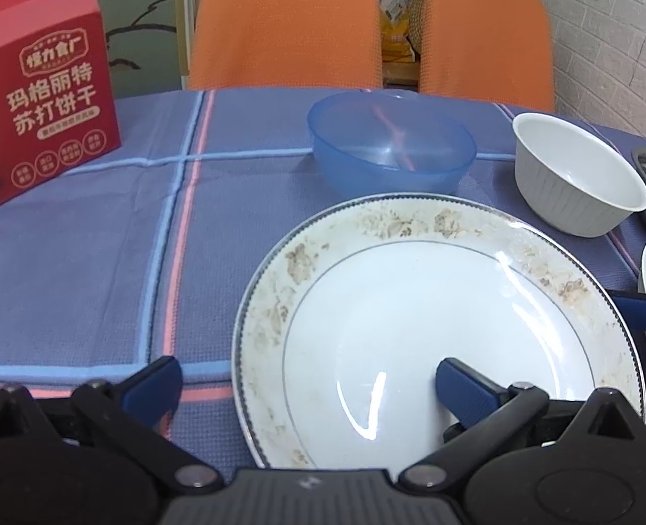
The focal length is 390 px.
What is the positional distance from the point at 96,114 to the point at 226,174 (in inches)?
4.27

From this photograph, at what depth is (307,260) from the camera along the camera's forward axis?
16.8 cm

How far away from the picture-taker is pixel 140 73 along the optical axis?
1121 mm

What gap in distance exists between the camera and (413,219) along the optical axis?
191 millimetres

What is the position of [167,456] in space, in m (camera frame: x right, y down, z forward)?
(-0.029, 0.037, 0.064)

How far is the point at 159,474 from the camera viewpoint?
5.8 centimetres

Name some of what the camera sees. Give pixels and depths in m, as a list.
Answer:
- blue plastic bowl (393, 143): 0.276 m
- blue plaid desk (64, 254): 0.184 m
- floral-rimmed white plate (438, 322): 0.170 m

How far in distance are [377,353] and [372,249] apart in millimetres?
51

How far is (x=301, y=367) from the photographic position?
5.80 inches

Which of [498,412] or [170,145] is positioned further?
[170,145]

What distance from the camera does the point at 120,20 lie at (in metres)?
0.969

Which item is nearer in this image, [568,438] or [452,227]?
[568,438]

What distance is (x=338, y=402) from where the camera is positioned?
0.468 ft

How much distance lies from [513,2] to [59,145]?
36.74 inches

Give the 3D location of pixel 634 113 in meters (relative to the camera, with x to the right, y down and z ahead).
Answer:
(0.733, -0.352, 0.653)

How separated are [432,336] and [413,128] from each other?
0.159 metres

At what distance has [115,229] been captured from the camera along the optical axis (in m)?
0.200

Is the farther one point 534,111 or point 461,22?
point 461,22
